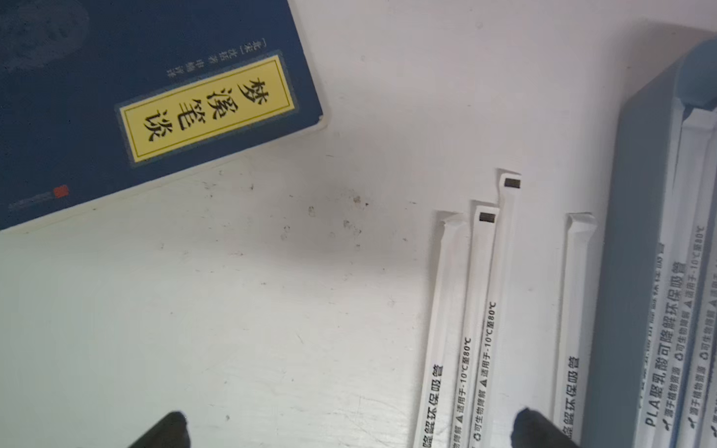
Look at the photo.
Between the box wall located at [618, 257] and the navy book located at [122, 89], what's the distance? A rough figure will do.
Looks like 0.29 metres.

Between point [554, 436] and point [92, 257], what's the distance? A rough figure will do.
Looks like 0.23 metres.

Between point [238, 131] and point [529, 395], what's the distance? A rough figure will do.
Looks like 0.22 metres.

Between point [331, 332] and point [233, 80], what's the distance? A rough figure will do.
Looks like 0.14 metres.

